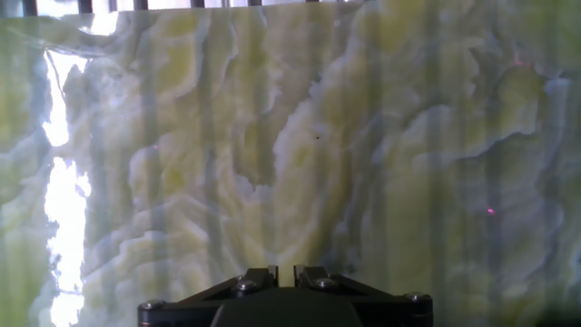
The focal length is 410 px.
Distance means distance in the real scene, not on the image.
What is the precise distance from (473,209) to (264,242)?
5.92 inches

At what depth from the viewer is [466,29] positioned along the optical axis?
0.282 m

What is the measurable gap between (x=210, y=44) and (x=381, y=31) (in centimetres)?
11.9

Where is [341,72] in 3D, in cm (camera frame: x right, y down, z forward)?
(3.4, -6.1, 28.6)

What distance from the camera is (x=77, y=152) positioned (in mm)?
296

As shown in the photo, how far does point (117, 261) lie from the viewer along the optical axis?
0.988 ft

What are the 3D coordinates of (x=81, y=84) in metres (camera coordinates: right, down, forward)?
(-0.150, -0.053, 0.292)

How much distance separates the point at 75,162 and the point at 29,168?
0.035 metres

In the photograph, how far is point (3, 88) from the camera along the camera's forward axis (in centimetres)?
29.4

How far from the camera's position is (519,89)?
0.284 meters

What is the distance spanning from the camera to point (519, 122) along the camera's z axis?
285 millimetres

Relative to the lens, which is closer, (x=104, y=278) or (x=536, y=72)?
(x=536, y=72)

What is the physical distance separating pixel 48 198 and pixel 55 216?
1.4 cm

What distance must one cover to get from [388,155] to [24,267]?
279 millimetres

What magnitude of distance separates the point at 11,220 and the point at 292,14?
0.827ft

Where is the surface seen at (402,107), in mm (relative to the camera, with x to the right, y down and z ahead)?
(76, -36, 287)

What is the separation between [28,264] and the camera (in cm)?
30.4

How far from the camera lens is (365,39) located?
0.931 feet

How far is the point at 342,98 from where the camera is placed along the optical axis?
0.287 m
